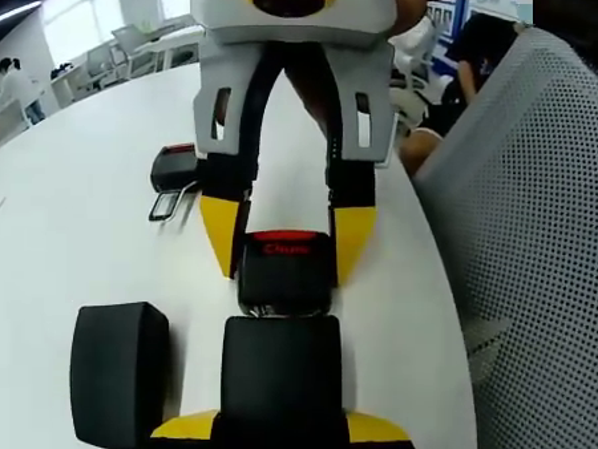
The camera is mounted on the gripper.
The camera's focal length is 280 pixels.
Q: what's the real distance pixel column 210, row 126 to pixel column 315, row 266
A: 9 centimeters
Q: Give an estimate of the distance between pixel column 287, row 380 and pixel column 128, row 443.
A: 8 centimeters
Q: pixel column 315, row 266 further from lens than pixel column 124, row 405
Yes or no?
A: yes
